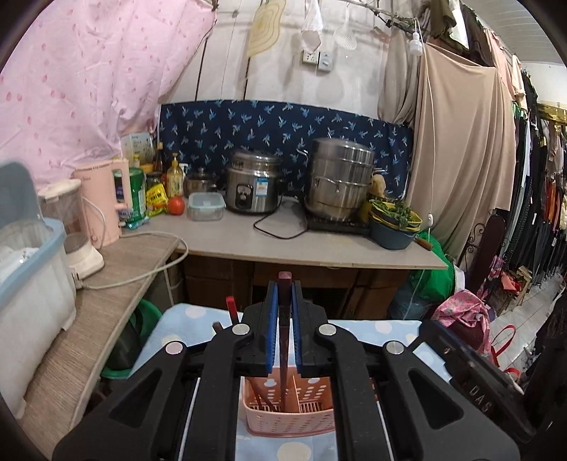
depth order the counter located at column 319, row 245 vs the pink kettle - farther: counter
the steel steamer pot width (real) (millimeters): 266
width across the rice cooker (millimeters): 228
